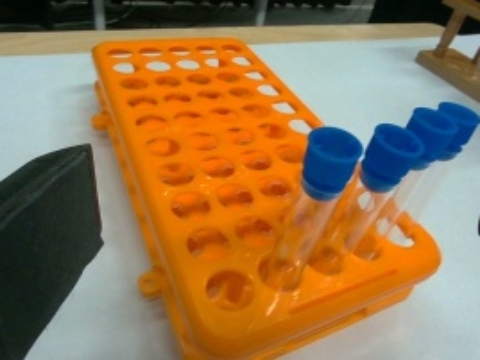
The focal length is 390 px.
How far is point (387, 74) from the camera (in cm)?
45.3
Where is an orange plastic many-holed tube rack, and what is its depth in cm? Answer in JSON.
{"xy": [206, 122], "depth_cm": 23.3}
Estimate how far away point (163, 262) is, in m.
0.160
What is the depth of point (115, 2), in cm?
202.1
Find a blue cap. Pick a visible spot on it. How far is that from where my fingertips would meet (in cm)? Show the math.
Where the fingertips would meet: at (288, 168), depth ~ 11.2 cm
Blue cap: at (335, 149), depth ~ 11.7 cm
Ahead = object depth - fingertip depth = 11.7 - 11.2 = 0.5 cm
Right of the fingertips ~ 1.5 cm
Down from the fingertips ~ -0.5 cm
Distance = sqrt(ahead**2 + right**2 + down**2) = sqrt(0.5**2 + 1.5**2 + (-0.5)**2) = 1.7 cm
